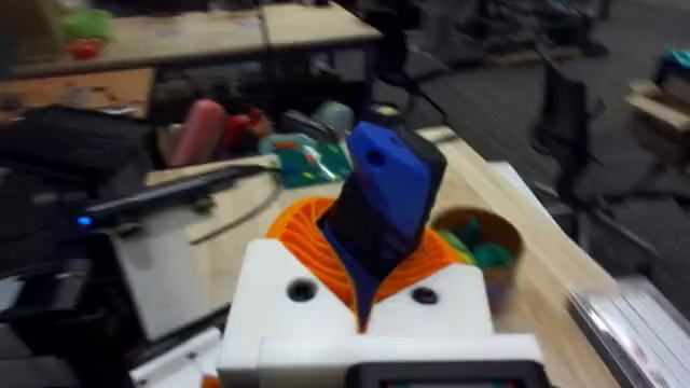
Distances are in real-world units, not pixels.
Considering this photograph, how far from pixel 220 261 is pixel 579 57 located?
456.4cm

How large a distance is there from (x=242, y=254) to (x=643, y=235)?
2.091 meters

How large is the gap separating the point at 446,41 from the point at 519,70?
0.815 m

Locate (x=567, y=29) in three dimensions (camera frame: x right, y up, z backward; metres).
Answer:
(2.374, 1.734, -4.294)

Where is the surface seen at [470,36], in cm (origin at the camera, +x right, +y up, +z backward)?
(133.2, 168.3, -434.9)

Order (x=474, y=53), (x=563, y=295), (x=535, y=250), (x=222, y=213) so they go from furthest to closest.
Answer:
(x=474, y=53)
(x=222, y=213)
(x=535, y=250)
(x=563, y=295)

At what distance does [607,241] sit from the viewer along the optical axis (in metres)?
1.932

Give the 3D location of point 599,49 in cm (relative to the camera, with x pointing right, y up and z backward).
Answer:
(275.0, 153.5, -433.0)

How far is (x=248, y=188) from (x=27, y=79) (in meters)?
1.539

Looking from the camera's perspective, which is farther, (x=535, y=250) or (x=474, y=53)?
(x=474, y=53)

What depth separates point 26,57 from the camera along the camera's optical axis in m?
1.903

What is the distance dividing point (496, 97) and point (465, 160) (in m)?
2.761

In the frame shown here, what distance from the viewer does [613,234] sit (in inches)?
77.99

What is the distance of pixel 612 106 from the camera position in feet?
10.392

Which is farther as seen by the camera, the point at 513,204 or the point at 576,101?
the point at 576,101

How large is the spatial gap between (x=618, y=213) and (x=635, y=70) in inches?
95.86

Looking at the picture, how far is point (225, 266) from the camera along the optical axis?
726 mm

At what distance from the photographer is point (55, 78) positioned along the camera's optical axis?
179.0cm

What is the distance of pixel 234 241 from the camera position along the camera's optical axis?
2.585 feet

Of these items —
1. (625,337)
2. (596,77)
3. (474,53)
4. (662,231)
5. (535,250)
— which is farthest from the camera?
(474,53)

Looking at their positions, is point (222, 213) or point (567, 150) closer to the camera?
point (222, 213)

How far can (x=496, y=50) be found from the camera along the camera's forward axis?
4177mm

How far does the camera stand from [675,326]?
0.572 metres
